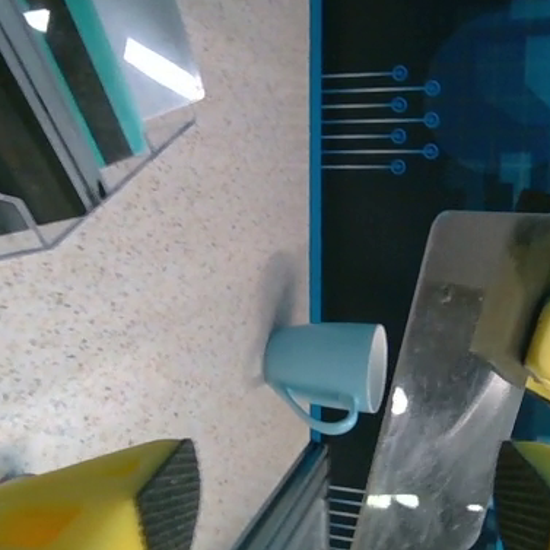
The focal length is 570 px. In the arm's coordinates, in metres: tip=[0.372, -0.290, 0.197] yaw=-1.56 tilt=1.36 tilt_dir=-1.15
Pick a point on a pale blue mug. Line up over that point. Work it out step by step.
Pale blue mug: at (327, 371)
Where the gripper would land: left of the image
Gap right in the image: about 0.399 m
Gap up in the image: about -0.093 m
Image right, in the arm's axes = (cos(yaw), sin(yaw)) = (cos(-1.56), sin(-1.56)) = (0.011, -1.000)
Image up, in the arm's axes = (-sin(yaw), cos(yaw)) = (1.000, 0.011)
Move = gap right * image right + gap up * image up = 0.399 * (0.011, -1.000) + (-0.093) * (1.000, 0.011) = (-0.089, -0.400) m
New position = tip + move = (0.372, -0.290) + (-0.089, -0.400) = (0.283, -0.690) m
Length of the move = sqrt((-0.089)^2 + (-0.400)^2) = 0.410 m
Lined up before the move (within 0.02 m)? 0.410 >= 0.02, so no
